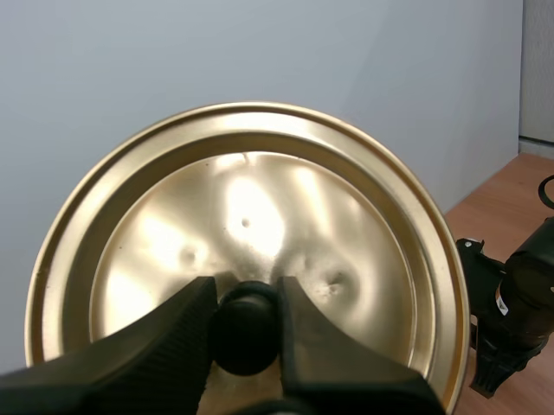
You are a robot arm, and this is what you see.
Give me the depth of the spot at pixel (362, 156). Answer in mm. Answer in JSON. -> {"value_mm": 145}
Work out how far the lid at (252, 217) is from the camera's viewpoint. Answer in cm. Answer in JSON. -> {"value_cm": 14.7}
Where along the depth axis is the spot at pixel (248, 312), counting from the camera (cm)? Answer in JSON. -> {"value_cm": 11.1}
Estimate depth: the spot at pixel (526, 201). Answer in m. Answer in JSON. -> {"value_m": 0.636}
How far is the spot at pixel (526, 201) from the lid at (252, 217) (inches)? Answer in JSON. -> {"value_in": 26.9}
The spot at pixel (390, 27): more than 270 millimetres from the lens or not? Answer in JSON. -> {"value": true}
